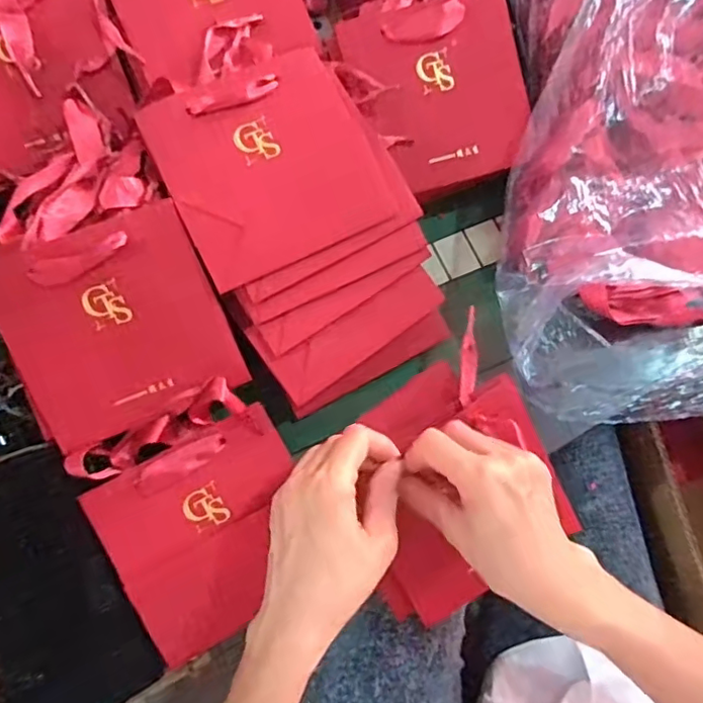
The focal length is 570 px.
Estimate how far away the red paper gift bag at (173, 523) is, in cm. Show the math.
Edges: (131, 432), (243, 629)
Actual span ≈ 16.3 cm
Apparent span = √((243 - 131)² + (629 - 432)²) = 227 px
Depth = focal length · actual span / apparent span = 570 · 16.3 / 227 = 40.9 cm
